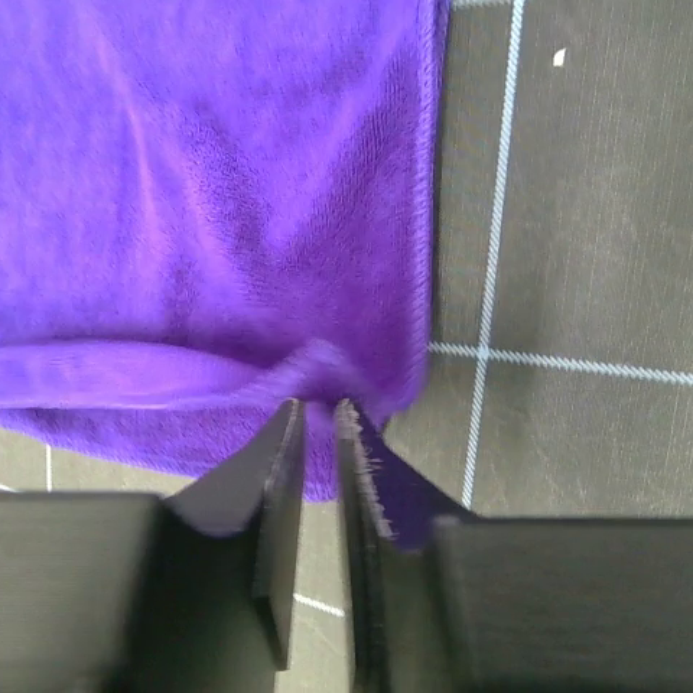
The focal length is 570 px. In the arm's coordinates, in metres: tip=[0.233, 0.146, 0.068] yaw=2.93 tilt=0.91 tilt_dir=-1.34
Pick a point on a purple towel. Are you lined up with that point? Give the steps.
Purple towel: at (171, 212)
Spot straight below the gripper: (388, 389)
Offset right in the picture ≈ -0.095 m
Offset up in the picture ≈ 0.065 m
Picture right, in the arm's axes = (cos(yaw), sin(yaw)) = (cos(2.93), sin(2.93)) = (-0.978, 0.210)
Picture up, in the arm's axes = (-sin(yaw), cos(yaw)) = (-0.210, -0.978)
Move = offset right × picture right + offset up × picture up = -0.095 × (-0.978, 0.210) + 0.065 × (-0.210, -0.978) = (0.079, -0.084) m
Goal = tip + move = (0.233, 0.146) + (0.079, -0.084) = (0.312, 0.062) m
Length of the move = √(0.079² + (-0.084)²) = 0.115 m
Lined up (within 0.02 m)? 0.115 ≥ 0.02, so no
